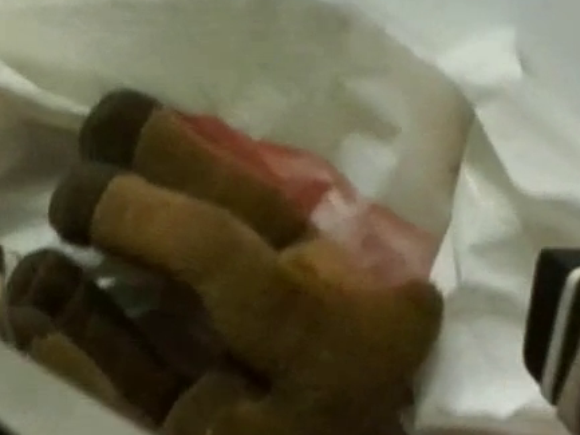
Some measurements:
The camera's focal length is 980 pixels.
Estimate the camera's range to the spot at pixel <288, 39>.
Options: 18.4 cm | 11.2 cm | 6.9 cm | 30.2 cm
-> 30.2 cm
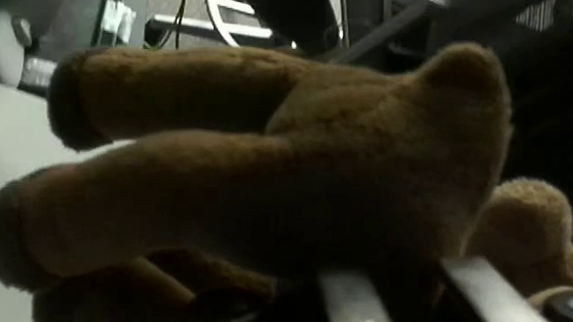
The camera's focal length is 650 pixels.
Estimate the camera's range to the plush at pixel <228, 195>.
Options: 11.3 cm | 7.6 cm | 3.4 cm | 5.1 cm
-> 11.3 cm
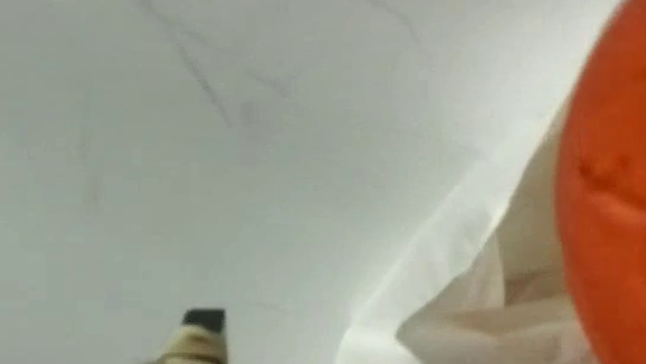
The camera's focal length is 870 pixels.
Estimate the camera's range to the spot at pixel <268, 183>.
Options: 60.5 cm | 17.7 cm | 32.8 cm
-> 17.7 cm
